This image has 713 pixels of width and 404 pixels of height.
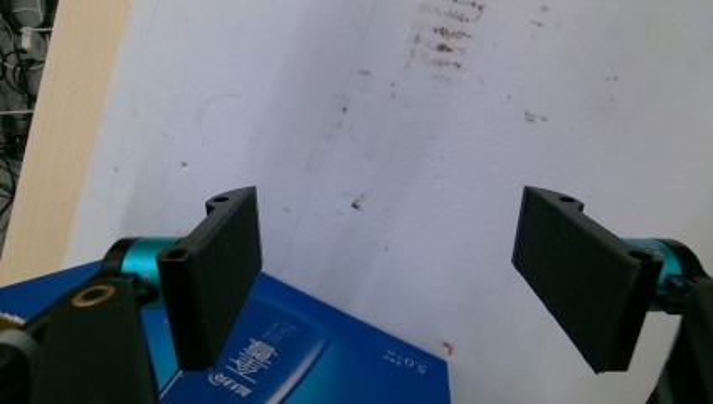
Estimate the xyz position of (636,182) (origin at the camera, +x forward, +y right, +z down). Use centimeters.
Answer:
(25.6, 19.7, -1.4)

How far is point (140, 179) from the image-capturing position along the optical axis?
0.326 metres

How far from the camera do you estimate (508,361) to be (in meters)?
0.284

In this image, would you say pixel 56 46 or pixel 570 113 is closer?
pixel 570 113

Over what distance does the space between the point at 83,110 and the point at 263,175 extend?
0.201 metres

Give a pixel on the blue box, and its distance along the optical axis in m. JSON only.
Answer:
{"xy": [320, 357], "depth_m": 0.232}

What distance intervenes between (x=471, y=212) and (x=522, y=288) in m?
0.069

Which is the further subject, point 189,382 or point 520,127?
point 520,127

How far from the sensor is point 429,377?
259 mm

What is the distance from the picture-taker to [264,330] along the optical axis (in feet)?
0.771

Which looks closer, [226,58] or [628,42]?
[628,42]

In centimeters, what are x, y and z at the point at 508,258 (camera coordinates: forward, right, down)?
(27.6, 11.5, 4.3)

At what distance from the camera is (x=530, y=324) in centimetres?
27.8

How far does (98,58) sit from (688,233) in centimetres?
50.7

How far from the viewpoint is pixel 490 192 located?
27.3cm

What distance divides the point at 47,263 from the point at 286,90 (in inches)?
12.32

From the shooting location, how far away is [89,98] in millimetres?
345

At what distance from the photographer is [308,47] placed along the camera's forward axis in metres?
0.286
